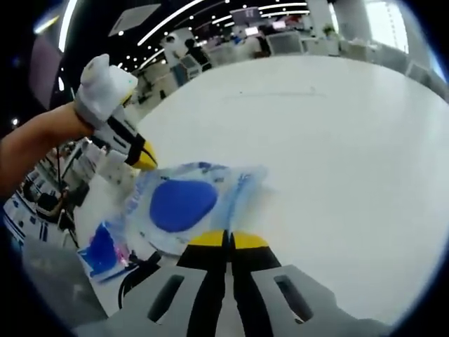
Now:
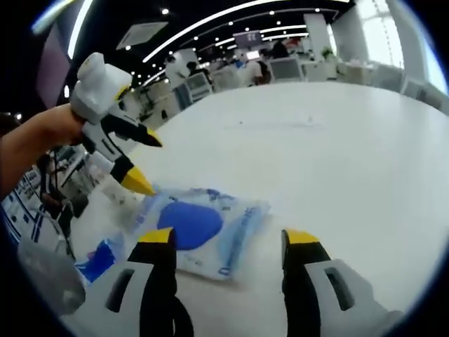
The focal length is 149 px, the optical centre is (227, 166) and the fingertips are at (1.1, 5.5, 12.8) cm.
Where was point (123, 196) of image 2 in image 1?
[120, 176]
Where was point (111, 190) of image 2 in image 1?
[108, 171]
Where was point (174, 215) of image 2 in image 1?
[166, 193]
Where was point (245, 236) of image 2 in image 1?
[241, 208]
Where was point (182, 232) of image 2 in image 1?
[175, 210]
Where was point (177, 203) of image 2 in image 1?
[168, 182]
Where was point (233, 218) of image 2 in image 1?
[227, 190]
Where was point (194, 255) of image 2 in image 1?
[189, 236]
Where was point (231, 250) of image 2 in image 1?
[226, 227]
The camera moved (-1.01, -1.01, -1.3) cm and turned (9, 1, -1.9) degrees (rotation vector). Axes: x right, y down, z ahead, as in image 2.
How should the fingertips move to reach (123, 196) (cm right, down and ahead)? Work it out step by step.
Same point in image 1: (120, 176)
Lens distortion: too large to triangulate
Depth by eye ≈ 23.5 cm
Right of the camera ≈ -20.1 cm
Down from the camera ≈ 6.0 cm
From the fingertips = (right, down, depth) - fingertips = (-20.1, 6.0, 23.5) - (1.1, 5.5, 12.8) = (-21.2, 0.5, 10.7) cm
Is that point where the fingertips would close? no
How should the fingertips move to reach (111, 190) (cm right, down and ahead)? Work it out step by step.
Same point in image 1: (108, 171)
Lens distortion: too large to triangulate
Depth by eye ≈ 21.4 cm
Right of the camera ≈ -21.5 cm
Down from the camera ≈ 4.6 cm
From the fingertips = (right, down, depth) - fingertips = (-21.5, 4.6, 21.4) - (1.1, 5.5, 12.8) = (-22.6, -0.9, 8.6) cm
Is that point where the fingertips would close? no
